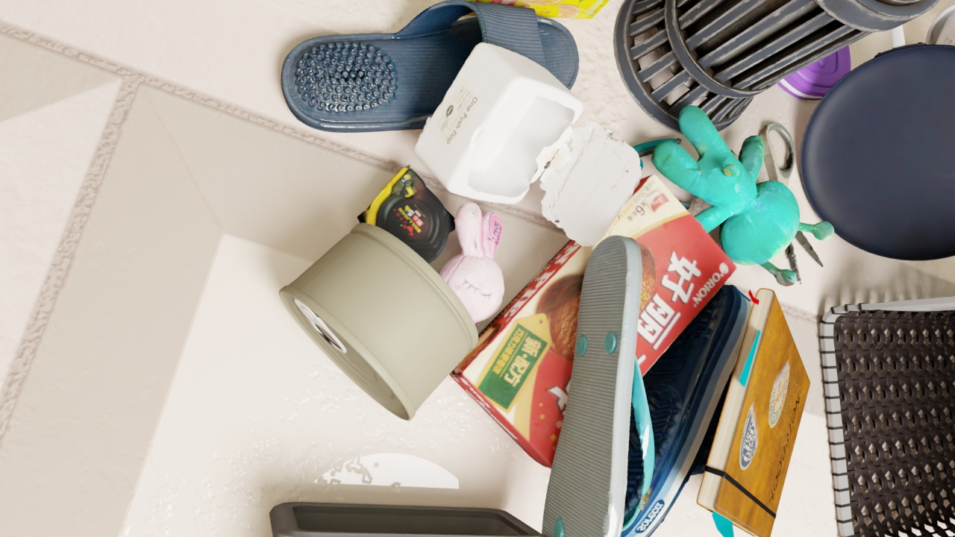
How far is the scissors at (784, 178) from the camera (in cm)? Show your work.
Opposite edges: (763, 123), (800, 281)
Physical span parallel to the image plane ~ 16.5 cm
Span in pixels = sqrt((800 - 763)**2 + (281 - 123)**2) = 162 px
Focal length ~ 680 px
Depth = focal length * physical span / span in pixels = 680 * 16.5 / 162 = 69.3 cm
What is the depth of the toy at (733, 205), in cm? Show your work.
Opposite edges: (679, 126), (797, 272)
Physical span parallel to the image plane ~ 17.2 cm
Span in pixels = sqrt((797 - 679)**2 + (272 - 126)**2) = 188 px
Depth = focal length * physical span / span in pixels = 680 * 17.2 / 188 = 62.2 cm
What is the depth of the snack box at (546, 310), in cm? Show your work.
Opposite edges: (492, 418), (694, 217)
Physical span parallel to the image plane ~ 23.8 cm
Span in pixels = sqrt((694 - 492)**2 + (418 - 217)**2) = 285 px
Depth = focal length * physical span / span in pixels = 680 * 23.8 / 285 = 56.8 cm
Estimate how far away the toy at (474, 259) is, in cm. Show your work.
Opposite edges: (472, 201), (476, 324)
Physical span parallel to the image plane ~ 9.8 cm
Span in pixels = sqrt((476 - 472)**2 + (324 - 201)**2) = 123 px
Depth = focal length * physical span / span in pixels = 680 * 9.8 / 123 = 54.2 cm
